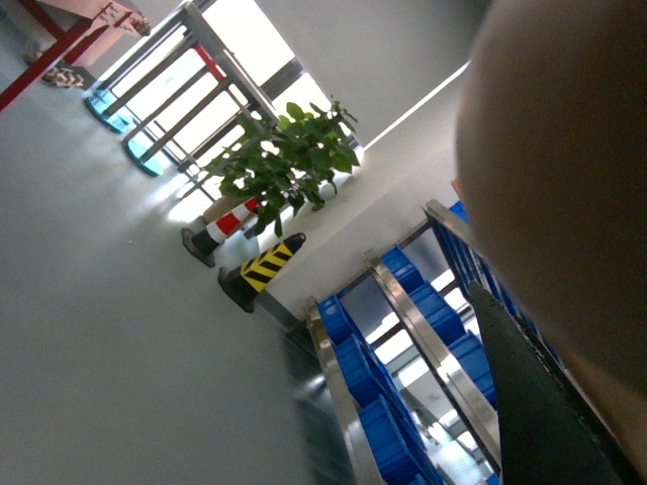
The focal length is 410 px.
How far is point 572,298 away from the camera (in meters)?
0.078

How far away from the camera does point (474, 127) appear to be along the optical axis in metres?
0.084

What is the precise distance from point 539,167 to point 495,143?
0.011 meters

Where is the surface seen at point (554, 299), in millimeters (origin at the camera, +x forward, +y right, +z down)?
(81, 44, 9)

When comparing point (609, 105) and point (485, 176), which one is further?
point (485, 176)

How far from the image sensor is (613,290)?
0.071 metres

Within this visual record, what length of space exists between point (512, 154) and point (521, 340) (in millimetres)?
41

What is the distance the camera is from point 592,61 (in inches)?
2.34

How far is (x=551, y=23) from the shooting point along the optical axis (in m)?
0.064

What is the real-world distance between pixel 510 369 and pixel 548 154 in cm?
4.5

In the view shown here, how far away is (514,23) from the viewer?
0.231 ft

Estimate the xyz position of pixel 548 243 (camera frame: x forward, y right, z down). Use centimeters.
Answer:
(7.6, 4.0, -0.2)

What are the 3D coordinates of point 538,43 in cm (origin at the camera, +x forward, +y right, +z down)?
(6.6, 3.3, -3.5)

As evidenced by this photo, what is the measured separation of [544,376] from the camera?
84mm

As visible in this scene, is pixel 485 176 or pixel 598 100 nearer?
pixel 598 100

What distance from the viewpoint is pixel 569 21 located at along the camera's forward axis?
0.062 meters

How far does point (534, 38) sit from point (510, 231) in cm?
3.5

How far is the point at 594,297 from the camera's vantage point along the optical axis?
0.075 meters
